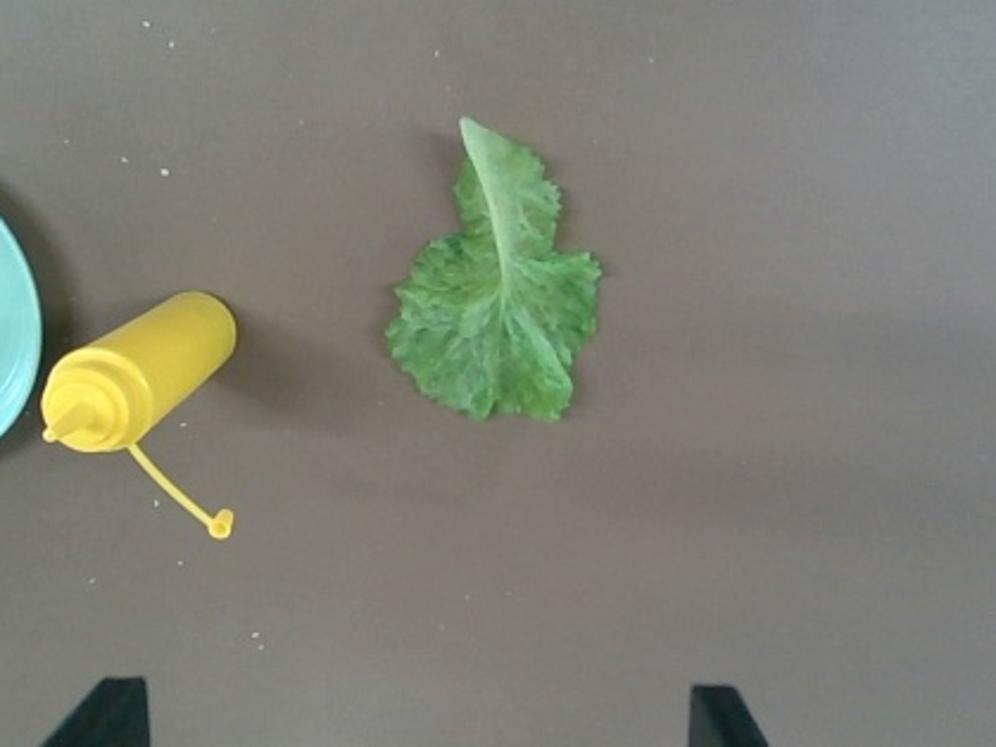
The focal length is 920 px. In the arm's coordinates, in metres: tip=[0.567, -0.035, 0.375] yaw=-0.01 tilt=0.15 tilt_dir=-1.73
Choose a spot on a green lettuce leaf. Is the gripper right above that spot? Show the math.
Green lettuce leaf: pixel (495, 319)
Where the gripper would land: (475, 310)
Offset right in the picture ≈ 0.011 m
Offset up in the picture ≈ -0.006 m
Picture right, in the arm's axes = (cos(yaw), sin(yaw)) = (cos(-0.01), sin(-0.01)) = (1.000, -0.010)
Picture up, in the arm's axes = (-sin(yaw), cos(yaw)) = (0.010, 1.000)
Move = offset right × picture right + offset up × picture up = 0.011 × (1.000, -0.010) + (-0.006) × (0.010, 1.000) = (0.011, -0.006) m
Target = tip + move = (0.567, -0.035) + (0.011, -0.006) = (0.578, -0.041) m
Distance to move = √(0.011² + (-0.006)²) = 0.013 m
Lined up (within 0.02 m)? 0.013 < 0.02, so yes
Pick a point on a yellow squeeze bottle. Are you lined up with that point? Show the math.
Yellow squeeze bottle: pixel (127, 379)
Where the gripper would land: (475, 310)
Offset right in the picture ≈ -0.148 m
Offset up in the picture ≈ -0.005 m
Picture right, in the arm's axes = (cos(yaw), sin(yaw)) = (cos(-0.01), sin(-0.01)) = (1.000, -0.010)
Picture up, in the arm's axes = (-sin(yaw), cos(yaw)) = (0.010, 1.000)
Move = offset right × picture right + offset up × picture up = -0.148 × (1.000, -0.010) + (-0.005) × (0.010, 1.000) = (-0.148, -0.004) m
Target = tip + move = (0.567, -0.035) + (-0.148, -0.004) = (0.419, -0.039) m
Distance to move = √((-0.148)² + (-0.004)²) = 0.148 m
Lined up (within 0.02 m)? 0.148 ≥ 0.02, so no
